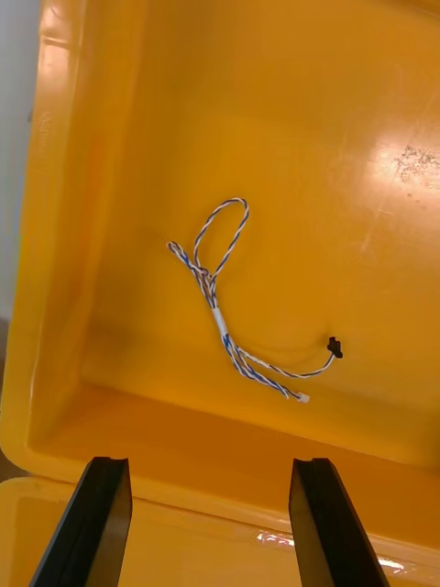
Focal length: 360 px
Which is farther away in this picture, the point at x=374, y=375 or the point at x=21, y=193?
Answer:
the point at x=374, y=375
Which is farther away in this picture, the point at x=183, y=461 or the point at x=291, y=415?
Answer:
the point at x=291, y=415
Which is farther away in this picture, the point at x=400, y=353 or the point at x=62, y=326?
Answer:
the point at x=400, y=353
How far does the camera sit from the point at x=219, y=473? No need to be exact.
Answer:
about 23 cm
Could you work out the distance between the point at x=21, y=193 and the point at x=62, y=326? No need to be exact.
Answer:
about 9 cm
For the log: distance between the point at x=291, y=415 and the point at x=374, y=375? No need to be exact.
Answer:
about 7 cm
dist the point at x=400, y=353 to the point at x=183, y=461? No need to be exact.
Answer:
about 16 cm
